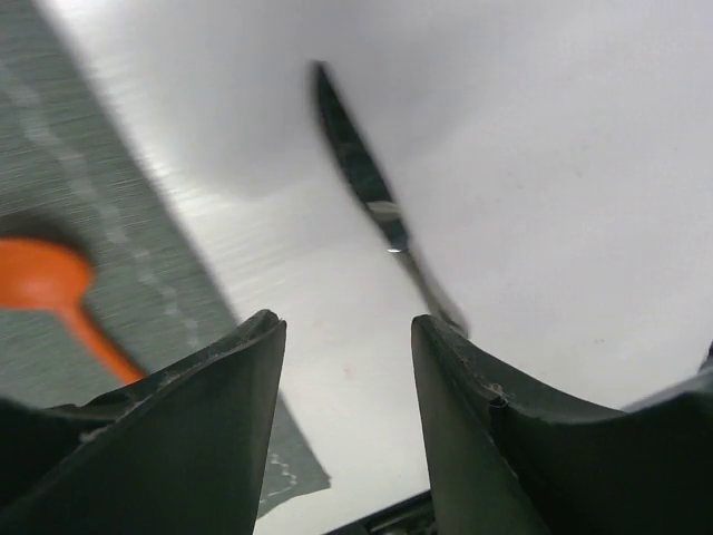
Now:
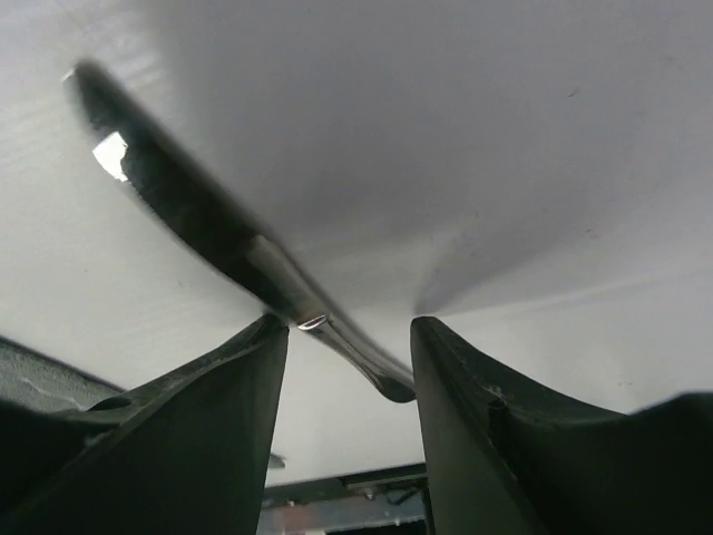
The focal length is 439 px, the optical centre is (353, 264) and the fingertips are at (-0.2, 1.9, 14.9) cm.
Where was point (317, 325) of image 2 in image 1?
[399, 252]
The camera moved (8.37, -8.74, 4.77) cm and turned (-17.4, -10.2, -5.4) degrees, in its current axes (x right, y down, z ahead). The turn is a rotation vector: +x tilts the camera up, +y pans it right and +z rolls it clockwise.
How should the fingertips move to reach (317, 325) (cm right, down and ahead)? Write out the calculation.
Match in image 1: (399, 252)
Lens distortion: small
Without the rotation = (399, 252) rotated by (17.4, 10.2, 5.4) degrees = (494, 119)
Shift in y = 119 - 325 = -206 px
Pixels from centre = 119 - 264 = -145 px
Depth = (focal length · move down - pixels from centre · move ahead) / shift = (439 · (-8.74) - (-145) · 4.77) / (-206) = (-3836.86 - (-691.65)) / (-206) = -3145.21 / (-206) = 15.3 cm
Right of the camera = (x - centre x) · depth / focal length = (317 - 353) · 15.3 / 439 = -1.3 cm
Down from the camera = (y - centre y) · depth / focal length = (325 - 264) · 15.3 / 439 = 2.1 cm
Offset = (right, down, depth) - fingertips = (-1.3, 2.1, 15.3) - (-0.2, 1.9, 14.9) = (-1.1, 0.2, 0.4) cm
Between the fingers? yes
